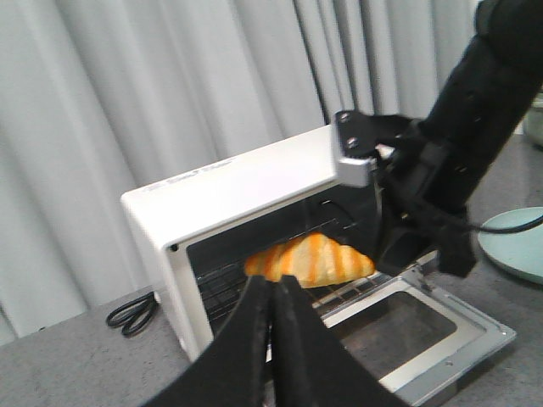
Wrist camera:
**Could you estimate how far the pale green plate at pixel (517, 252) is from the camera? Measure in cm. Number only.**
59.0

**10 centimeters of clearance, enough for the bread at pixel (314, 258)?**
Yes

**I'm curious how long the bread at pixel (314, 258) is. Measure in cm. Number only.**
14.3

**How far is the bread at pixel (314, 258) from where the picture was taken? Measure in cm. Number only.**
48.2

